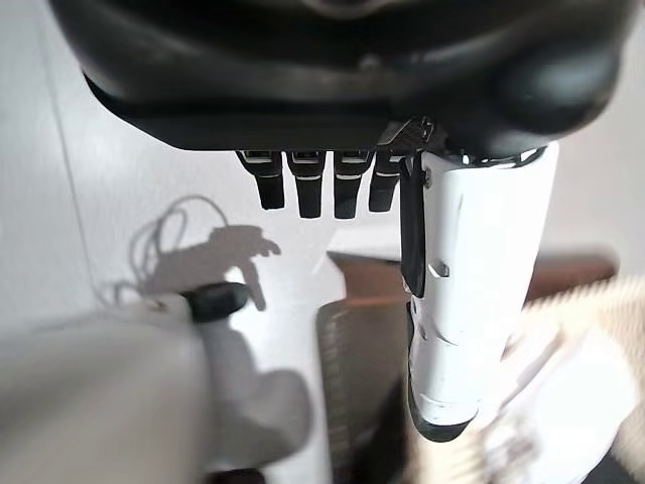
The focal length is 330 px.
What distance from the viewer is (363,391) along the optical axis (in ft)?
2.119

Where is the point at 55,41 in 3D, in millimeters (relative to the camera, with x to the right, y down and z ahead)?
(-471, -335, 554)

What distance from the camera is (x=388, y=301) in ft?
2.280

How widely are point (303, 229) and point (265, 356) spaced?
0.816 feet

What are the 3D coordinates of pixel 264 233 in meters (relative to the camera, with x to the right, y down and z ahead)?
(-0.129, -0.008, 0.627)

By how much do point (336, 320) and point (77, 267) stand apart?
44.7 centimetres

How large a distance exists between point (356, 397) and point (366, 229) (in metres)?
0.338

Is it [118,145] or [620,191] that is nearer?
[118,145]

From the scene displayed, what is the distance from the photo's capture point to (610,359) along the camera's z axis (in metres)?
0.378

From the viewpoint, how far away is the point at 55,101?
0.541m

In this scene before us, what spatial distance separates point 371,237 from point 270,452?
0.443m

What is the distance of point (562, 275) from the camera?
1.299 ft

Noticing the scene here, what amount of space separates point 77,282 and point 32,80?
343 millimetres

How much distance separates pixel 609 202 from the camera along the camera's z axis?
2.927 ft

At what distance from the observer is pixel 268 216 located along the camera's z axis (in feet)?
2.086

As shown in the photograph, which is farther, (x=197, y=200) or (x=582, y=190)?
(x=582, y=190)

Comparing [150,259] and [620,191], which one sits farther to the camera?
[620,191]

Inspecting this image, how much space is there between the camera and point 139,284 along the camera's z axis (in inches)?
21.38

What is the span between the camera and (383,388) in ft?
2.171

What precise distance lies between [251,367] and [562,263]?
1.651 ft

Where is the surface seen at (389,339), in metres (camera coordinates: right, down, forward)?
(0.121, 0.212, 0.683)
